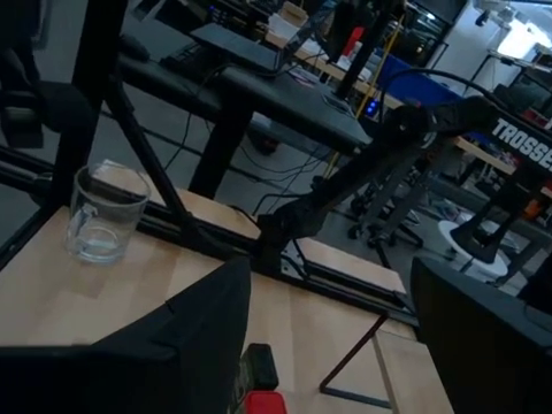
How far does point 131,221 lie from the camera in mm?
564

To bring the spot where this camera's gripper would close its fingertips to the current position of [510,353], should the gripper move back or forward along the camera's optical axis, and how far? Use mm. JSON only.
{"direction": "back", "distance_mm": 46}

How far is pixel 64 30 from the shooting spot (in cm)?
276.5

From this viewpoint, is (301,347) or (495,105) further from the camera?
(301,347)

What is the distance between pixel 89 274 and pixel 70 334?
0.10 metres

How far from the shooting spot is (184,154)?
251.3 cm

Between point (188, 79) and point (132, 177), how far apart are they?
50.4 centimetres

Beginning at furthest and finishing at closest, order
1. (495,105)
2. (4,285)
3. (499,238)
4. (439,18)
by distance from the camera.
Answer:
(439,18), (499,238), (4,285), (495,105)

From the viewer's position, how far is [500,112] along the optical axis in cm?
42.5

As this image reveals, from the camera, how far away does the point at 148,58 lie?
3.273 ft

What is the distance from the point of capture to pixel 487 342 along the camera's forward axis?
68mm

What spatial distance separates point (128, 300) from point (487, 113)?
1.765ft

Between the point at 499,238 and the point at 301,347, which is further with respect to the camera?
the point at 499,238

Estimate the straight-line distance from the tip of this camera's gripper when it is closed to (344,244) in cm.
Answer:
259.3

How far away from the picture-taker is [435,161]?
8.043 ft

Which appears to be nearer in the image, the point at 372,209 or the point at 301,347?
the point at 301,347

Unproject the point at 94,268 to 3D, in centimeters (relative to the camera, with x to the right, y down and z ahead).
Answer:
(-26.6, 9.1, 56.3)

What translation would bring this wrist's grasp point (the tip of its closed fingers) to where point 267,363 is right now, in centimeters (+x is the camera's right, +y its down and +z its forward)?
(-2.7, 17.3, 34.8)

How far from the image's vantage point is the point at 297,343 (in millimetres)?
617

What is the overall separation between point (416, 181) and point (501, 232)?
87.4cm

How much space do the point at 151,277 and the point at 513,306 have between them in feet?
1.92

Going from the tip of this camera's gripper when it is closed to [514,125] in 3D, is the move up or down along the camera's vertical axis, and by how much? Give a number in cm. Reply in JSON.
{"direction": "up", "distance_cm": 11.3}

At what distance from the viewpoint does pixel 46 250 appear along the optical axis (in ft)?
1.81

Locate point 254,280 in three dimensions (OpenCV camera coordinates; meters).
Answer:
(-0.039, 0.136, 0.700)

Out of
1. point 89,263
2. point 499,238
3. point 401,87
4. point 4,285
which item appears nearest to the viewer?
point 4,285

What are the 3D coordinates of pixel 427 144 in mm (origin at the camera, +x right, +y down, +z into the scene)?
(210, -87, 509)

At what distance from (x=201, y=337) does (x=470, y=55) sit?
6193mm
